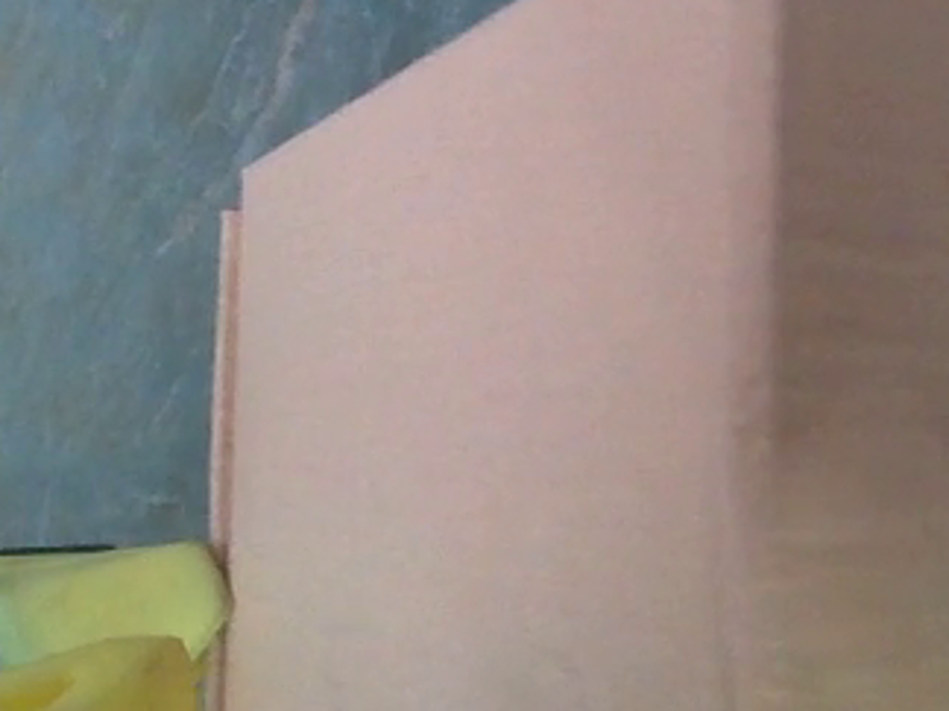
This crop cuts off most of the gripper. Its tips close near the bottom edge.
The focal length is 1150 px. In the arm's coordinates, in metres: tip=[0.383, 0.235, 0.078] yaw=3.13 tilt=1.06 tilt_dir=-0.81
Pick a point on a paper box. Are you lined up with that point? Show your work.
Paper box: pixel (642, 457)
Going straight down, the gripper lands at: (669, 682)
Error right in the image ≈ -0.002 m
Error up in the image ≈ 0.019 m
Image right, in the arm's axes = (cos(yaw), sin(yaw)) = (cos(3.13), sin(3.13)) = (-1.000, 0.012)
Image up, in the arm's axes = (-sin(yaw), cos(yaw)) = (-0.012, -1.000)
Move = error right · image right + error up · image up = -0.002 · (-1.000, 0.012) + 0.019 · (-0.012, -1.000) = (0.002, -0.019) m
New position = tip + move = (0.383, 0.235) + (0.002, -0.019) = (0.385, 0.216) m
Distance to move = √(0.002² + (-0.019)²) = 0.019 m
Lined up (within 0.02 m)? 0.019 < 0.02, so yes
